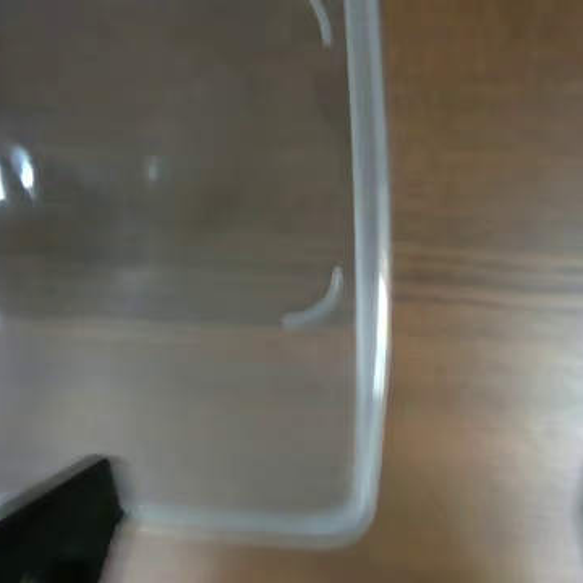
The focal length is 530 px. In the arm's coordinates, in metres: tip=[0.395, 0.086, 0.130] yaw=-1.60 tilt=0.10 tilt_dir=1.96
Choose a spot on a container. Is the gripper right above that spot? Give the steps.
Container: at (114, 159)
Spot straight below the gripper: (384, 222)
Offset right in the picture ≈ -0.114 m
Offset up in the picture ≈ 0.024 m
Picture right, in the arm's axes = (cos(yaw), sin(yaw)) = (cos(-1.60), sin(-1.60)) = (-0.029, -1.000)
Picture up, in the arm's axes = (-sin(yaw), cos(yaw)) = (1.000, -0.029)
Move = offset right × picture right + offset up × picture up = -0.114 × (-0.029, -1.000) + 0.024 × (1.000, -0.029) = (0.027, 0.113) m
Goal = tip + move = (0.395, 0.086) + (0.027, 0.113) = (0.422, 0.199) m
Distance to move = √(0.027² + 0.113²) = 0.116 m
Lined up (within 0.02 m)? 0.116 ≥ 0.02, so no
